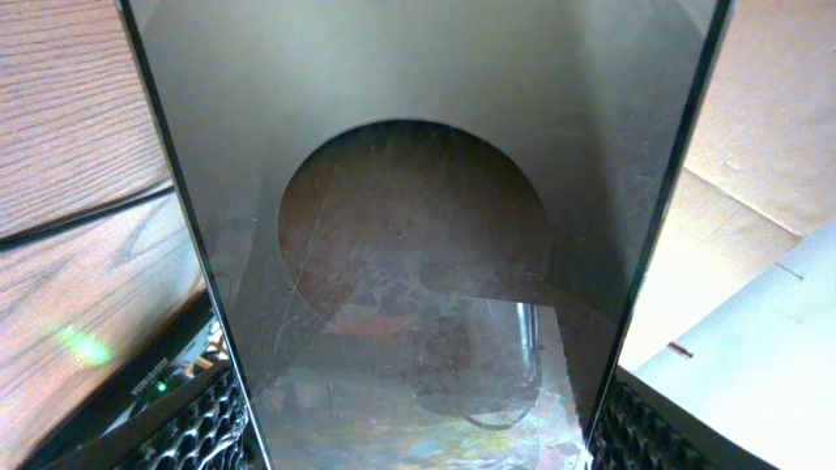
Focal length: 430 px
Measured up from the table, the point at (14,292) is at 0 millimetres.
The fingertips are 179 millimetres off the table.
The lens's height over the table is 156 millimetres.
